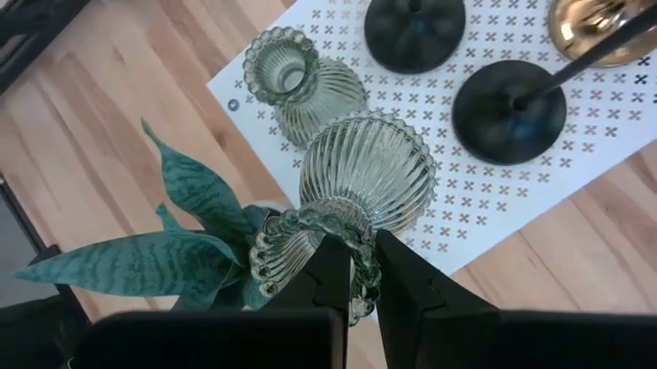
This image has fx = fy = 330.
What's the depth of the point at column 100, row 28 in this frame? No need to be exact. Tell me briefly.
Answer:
I'd estimate 475 millimetres.
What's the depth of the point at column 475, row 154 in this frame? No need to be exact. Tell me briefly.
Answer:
I'd estimate 225 millimetres.
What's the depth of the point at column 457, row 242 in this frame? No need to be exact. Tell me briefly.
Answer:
I'd estimate 233 millimetres.
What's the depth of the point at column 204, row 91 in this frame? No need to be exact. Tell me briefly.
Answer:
I'd estimate 445 millimetres.
